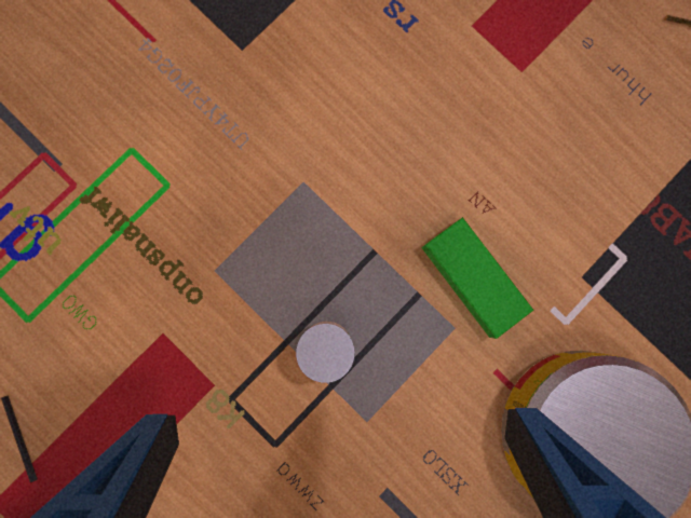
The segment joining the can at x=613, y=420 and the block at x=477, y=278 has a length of 9.0 centimetres.
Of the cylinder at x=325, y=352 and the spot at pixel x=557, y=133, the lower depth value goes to the cylinder at x=325, y=352.
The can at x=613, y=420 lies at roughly 23.1 centimetres from the camera.
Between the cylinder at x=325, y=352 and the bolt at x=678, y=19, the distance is 27.4 centimetres.
